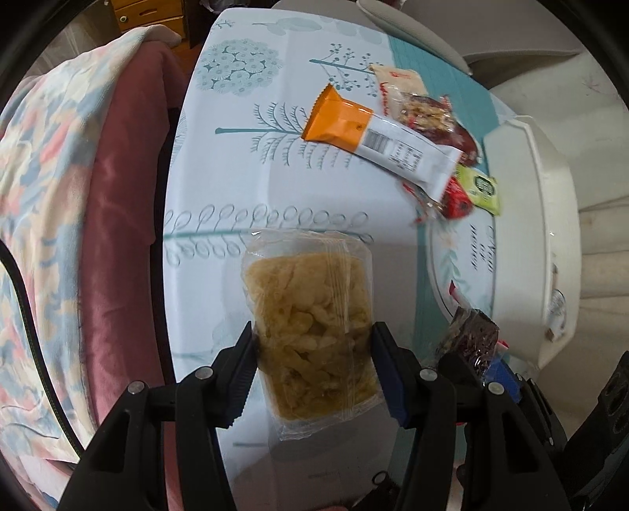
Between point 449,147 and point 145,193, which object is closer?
point 449,147

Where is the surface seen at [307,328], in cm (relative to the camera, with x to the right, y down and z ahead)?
(-0.2, 2.6, 9.9)

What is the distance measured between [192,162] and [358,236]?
5.75 inches

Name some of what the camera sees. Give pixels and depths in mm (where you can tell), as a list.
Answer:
- bench [236, 165]: 168 mm
- flowered blanket [51, 196]
- orange-and-white packet [377, 137]: 166 mm

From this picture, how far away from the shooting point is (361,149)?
0.175 m

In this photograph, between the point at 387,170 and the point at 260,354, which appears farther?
the point at 387,170

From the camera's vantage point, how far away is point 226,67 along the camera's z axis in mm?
160

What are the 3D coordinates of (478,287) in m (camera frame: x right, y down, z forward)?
(0.198, 0.025, 0.241)

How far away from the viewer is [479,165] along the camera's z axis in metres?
0.244

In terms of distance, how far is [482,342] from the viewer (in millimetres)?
127

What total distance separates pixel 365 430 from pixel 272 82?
35.0 cm

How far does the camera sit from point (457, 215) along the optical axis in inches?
7.58

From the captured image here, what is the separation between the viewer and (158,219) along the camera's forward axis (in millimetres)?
471

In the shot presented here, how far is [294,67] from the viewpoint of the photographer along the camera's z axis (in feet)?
0.583

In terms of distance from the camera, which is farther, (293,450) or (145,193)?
(145,193)

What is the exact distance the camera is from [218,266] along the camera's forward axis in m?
0.166

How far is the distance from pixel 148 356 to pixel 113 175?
1.145ft
